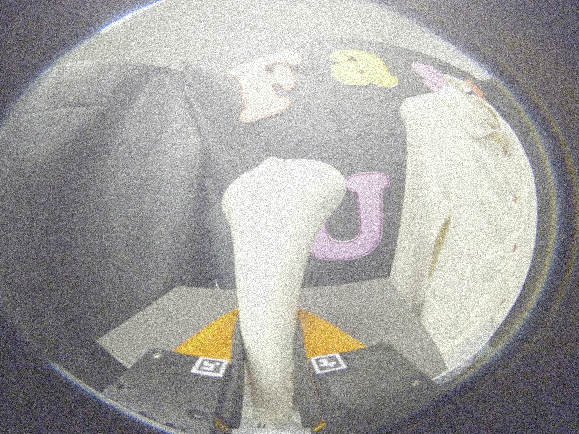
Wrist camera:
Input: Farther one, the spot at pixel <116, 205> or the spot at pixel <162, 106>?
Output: The spot at pixel <162, 106>.
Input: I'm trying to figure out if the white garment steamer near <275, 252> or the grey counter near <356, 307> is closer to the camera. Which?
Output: The white garment steamer.
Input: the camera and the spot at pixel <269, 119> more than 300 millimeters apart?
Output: Yes.
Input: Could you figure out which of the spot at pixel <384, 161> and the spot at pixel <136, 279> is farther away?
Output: The spot at pixel <384, 161>.
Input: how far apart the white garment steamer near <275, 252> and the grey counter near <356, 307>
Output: 253 millimeters.
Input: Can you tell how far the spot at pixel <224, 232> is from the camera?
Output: 568 millimeters.
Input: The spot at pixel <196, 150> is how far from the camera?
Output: 525 millimeters.
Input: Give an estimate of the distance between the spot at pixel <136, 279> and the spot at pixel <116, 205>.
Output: 234 millimeters.
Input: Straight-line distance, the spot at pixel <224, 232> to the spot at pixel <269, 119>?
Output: 424 millimeters.
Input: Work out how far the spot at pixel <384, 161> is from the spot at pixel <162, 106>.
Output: 736 millimeters.
